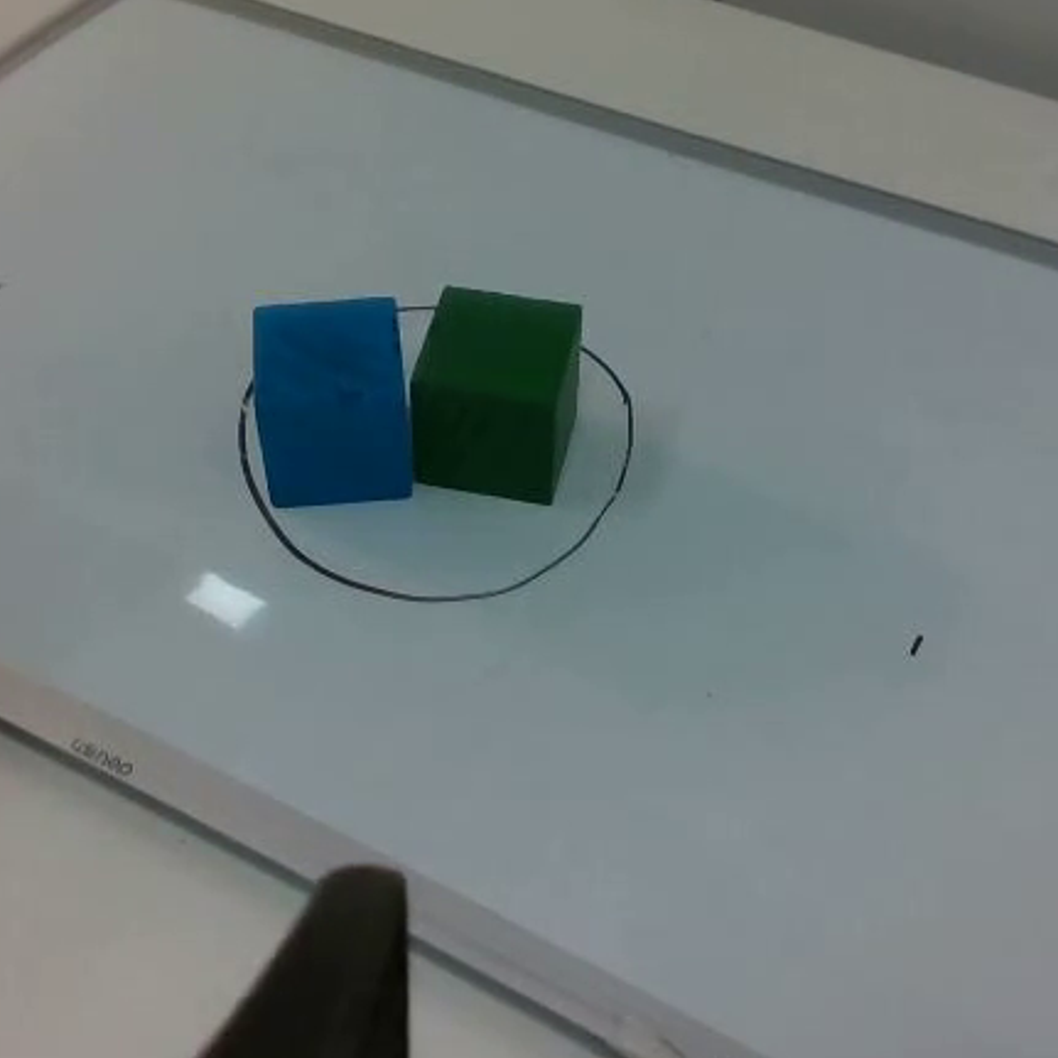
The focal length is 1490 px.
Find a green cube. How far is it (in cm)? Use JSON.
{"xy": [497, 379], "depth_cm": 48.1}
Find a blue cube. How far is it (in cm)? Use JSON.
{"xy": [332, 413], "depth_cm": 47.9}
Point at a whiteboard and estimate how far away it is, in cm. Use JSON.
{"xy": [811, 764], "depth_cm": 44.6}
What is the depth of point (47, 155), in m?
0.657
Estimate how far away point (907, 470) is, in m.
0.526
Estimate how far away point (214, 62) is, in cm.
70.6
